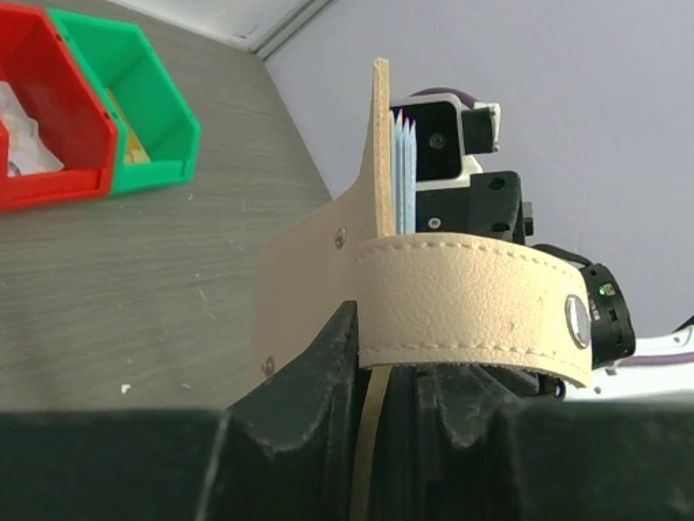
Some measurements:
Answer this for the image: the spot at pixel column 619, row 329 closer to the camera than the spot at pixel column 304, row 325? (Y/N)
Answer: N
How far off is the spot at pixel column 278, row 161 from whoever took this picture? Tell me briefly.
Answer: 937 mm from the camera.
which is deeper the spot at pixel column 419, row 194 or the spot at pixel column 107, row 273
Answer in a sentence.
Answer: It would be the spot at pixel column 107, row 273.
Is the spot at pixel column 420, row 358 nearer than 200 mm to the camera or not? (Y/N)
Answer: Y
Estimate how far from the lens the spot at pixel column 150, row 473 is. Tell me briefly.
Answer: About 34 mm from the camera.
